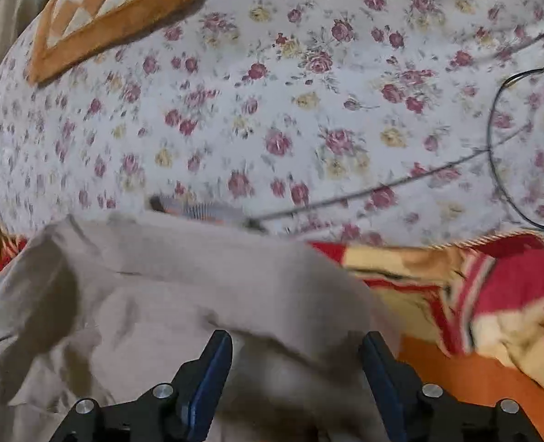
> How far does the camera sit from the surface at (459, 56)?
24.8 cm.
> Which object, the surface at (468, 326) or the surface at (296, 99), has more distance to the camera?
The surface at (296, 99).
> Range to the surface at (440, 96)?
25.6 cm.
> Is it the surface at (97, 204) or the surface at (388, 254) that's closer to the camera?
The surface at (388, 254).
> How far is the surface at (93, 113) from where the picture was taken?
35.6 cm.
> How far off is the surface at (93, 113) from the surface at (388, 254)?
46.4 cm.
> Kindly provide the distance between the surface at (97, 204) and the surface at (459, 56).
52.9 cm.
